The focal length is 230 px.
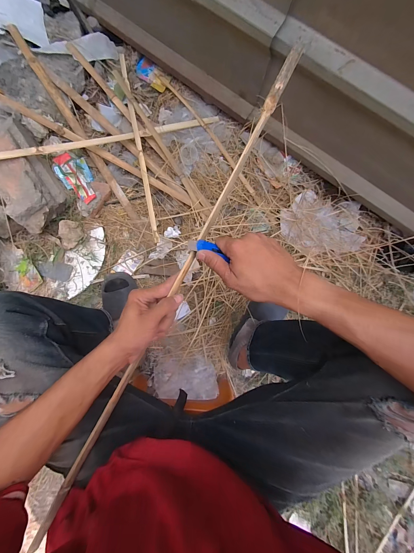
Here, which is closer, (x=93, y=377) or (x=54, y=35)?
(x=93, y=377)

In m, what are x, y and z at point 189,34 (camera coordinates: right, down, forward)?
(-0.062, -0.808, 0.684)

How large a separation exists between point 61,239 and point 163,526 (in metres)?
0.751

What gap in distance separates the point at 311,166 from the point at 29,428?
3.234 feet

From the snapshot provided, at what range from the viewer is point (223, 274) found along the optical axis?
320 mm

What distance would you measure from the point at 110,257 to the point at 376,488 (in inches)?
42.74

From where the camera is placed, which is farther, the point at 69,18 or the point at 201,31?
the point at 69,18

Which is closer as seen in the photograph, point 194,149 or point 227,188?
point 227,188

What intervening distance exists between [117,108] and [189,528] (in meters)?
1.084

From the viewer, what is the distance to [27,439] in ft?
0.955

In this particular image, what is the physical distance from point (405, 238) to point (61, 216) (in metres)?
1.170

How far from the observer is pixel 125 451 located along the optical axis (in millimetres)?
414

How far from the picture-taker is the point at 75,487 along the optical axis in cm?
41.4

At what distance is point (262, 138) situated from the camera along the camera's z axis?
811mm

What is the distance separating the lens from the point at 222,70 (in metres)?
0.719

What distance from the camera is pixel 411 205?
80.4cm

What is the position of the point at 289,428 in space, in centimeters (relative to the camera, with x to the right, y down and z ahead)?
(12.7, 23.7, 40.8)

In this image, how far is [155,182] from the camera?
0.749 m

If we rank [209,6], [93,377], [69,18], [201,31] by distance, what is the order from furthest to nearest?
[69,18]
[201,31]
[209,6]
[93,377]

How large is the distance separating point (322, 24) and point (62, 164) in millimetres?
836

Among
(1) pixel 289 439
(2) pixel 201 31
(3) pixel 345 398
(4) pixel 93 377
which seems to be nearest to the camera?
(4) pixel 93 377

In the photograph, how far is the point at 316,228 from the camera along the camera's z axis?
2.745ft

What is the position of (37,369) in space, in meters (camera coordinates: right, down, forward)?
(-0.252, 0.132, 0.328)
